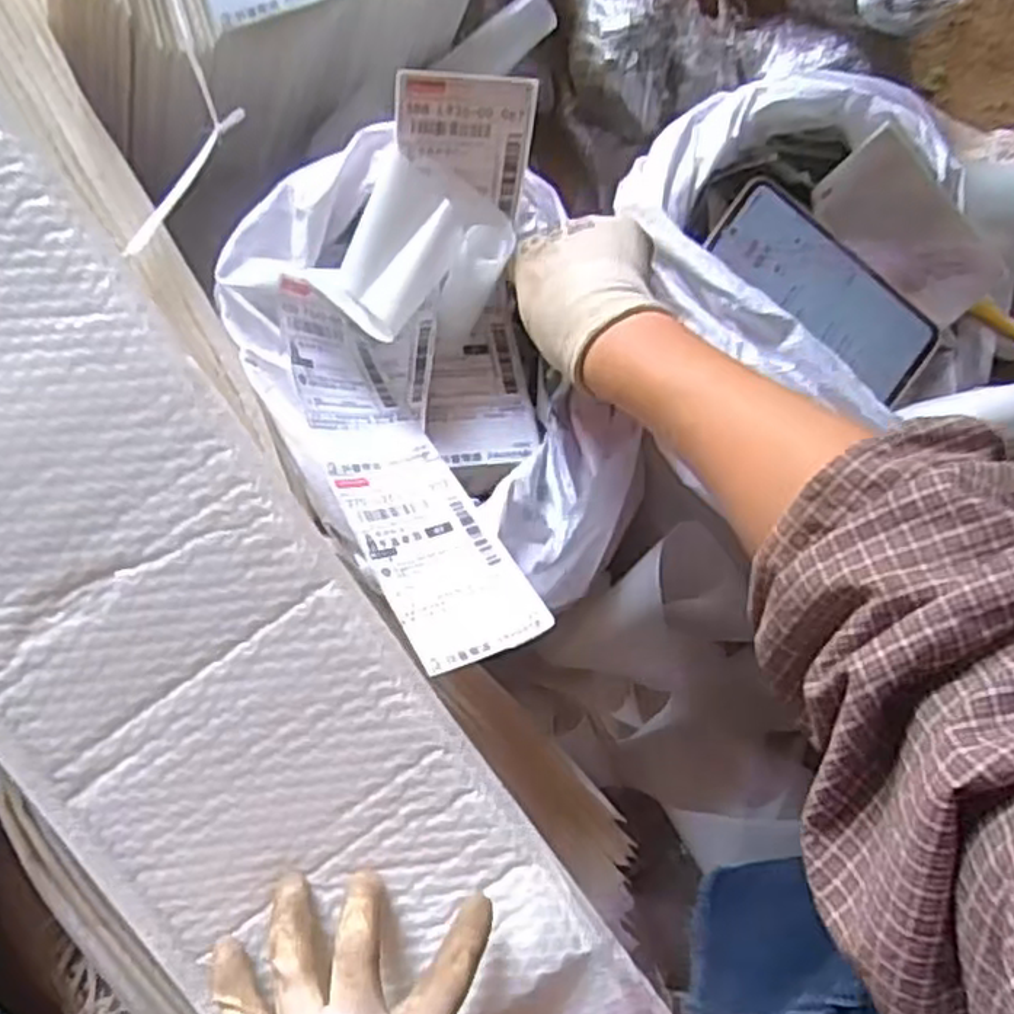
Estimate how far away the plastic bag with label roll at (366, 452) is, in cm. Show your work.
Edges: (309, 164), (548, 631)
Physical span ≈ 29.9 cm
Span in pixels = √((548 − 309)² + (631 − 164)²) = 525 px
Focal length ≈ 920 px
Distance from the camera = focal length × physical span / span in pixels = 920 × 29.9 / 525 = 52.4 cm
